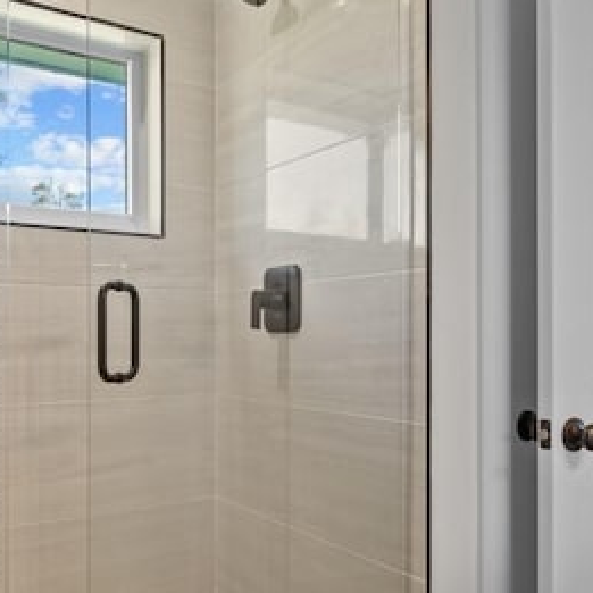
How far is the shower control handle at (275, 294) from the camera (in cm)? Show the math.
Edge pixels: (276, 266), (276, 334)
Actual span ≈ 16.5 cm
Span in the image = 334 - 266 = 68 px
Focal length ≈ 730 px
Distance from the camera = focal length · actual span / span in the image = 730 · 16.5 / 68 = 177.1 cm
